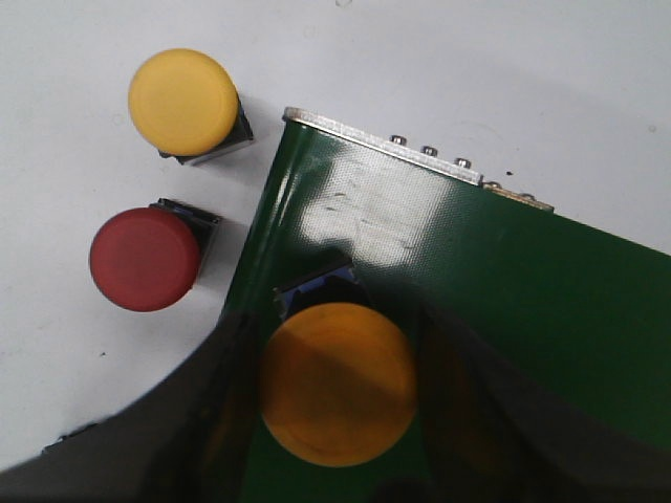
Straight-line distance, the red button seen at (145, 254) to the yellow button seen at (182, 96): 2 inches.
